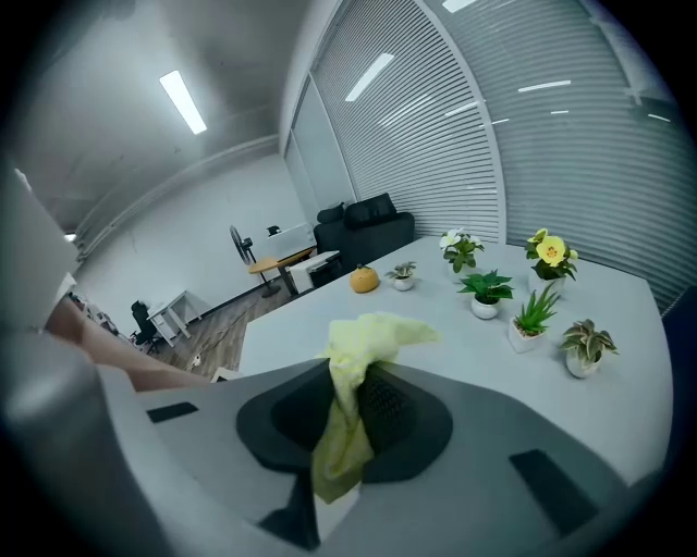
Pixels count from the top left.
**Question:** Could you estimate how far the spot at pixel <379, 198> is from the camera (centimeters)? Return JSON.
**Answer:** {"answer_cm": 93.7}

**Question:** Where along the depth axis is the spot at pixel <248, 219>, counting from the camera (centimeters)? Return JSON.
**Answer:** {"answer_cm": 285.4}

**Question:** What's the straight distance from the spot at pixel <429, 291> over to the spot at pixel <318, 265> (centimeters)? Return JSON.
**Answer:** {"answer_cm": 88.6}

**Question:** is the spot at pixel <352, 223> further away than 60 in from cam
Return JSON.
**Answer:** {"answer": false}

